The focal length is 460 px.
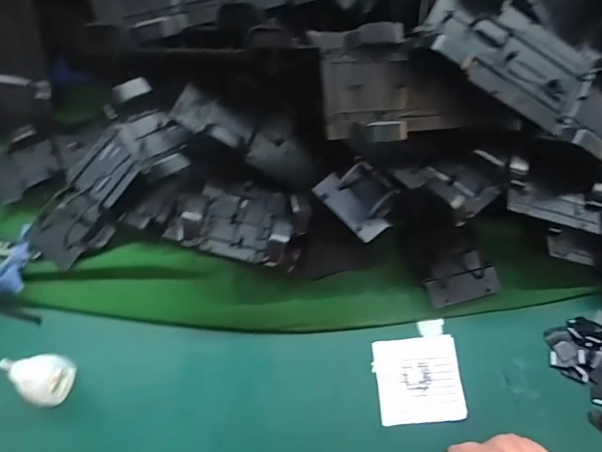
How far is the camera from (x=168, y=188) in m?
0.451

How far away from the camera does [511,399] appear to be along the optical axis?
1.287 feet

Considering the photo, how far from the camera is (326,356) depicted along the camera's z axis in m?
0.413

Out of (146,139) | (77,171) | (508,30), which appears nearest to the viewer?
(508,30)

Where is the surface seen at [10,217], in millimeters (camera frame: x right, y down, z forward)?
(-284, -9, 467)

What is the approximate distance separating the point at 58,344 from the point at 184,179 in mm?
181

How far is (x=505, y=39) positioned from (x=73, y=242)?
403 millimetres

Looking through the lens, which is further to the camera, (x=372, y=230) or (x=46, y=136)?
(x=46, y=136)

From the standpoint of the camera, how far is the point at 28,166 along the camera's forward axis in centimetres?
47.1

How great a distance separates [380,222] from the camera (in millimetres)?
379

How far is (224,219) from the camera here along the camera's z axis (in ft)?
1.224

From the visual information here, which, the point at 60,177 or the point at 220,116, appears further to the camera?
the point at 60,177

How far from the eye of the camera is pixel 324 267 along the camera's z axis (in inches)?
16.99

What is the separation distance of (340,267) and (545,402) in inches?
8.24

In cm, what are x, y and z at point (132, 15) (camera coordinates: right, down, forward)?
(-13.2, -16.6, 36.8)

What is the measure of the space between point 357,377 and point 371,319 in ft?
0.169

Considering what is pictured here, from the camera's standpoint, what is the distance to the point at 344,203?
1.296 ft

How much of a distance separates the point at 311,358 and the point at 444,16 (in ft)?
0.985

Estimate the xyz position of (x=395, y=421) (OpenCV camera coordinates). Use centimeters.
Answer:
(7.8, 16.1, 38.1)

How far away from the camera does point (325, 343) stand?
416 mm

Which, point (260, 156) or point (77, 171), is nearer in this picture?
point (260, 156)

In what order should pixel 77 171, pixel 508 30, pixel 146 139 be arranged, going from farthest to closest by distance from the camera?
pixel 77 171 → pixel 146 139 → pixel 508 30

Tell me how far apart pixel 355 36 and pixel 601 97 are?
0.664 ft
